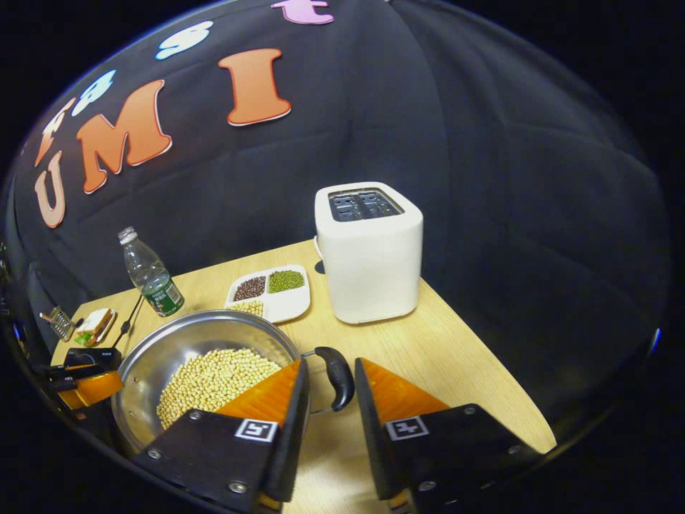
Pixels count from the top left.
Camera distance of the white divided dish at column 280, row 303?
Approximately 0.322 m.

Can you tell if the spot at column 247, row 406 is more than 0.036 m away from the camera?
Yep.

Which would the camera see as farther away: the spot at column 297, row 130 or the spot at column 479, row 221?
The spot at column 479, row 221.

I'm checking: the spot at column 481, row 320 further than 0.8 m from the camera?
Nope.

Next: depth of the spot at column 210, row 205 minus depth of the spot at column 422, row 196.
Approximately -0.139 m.

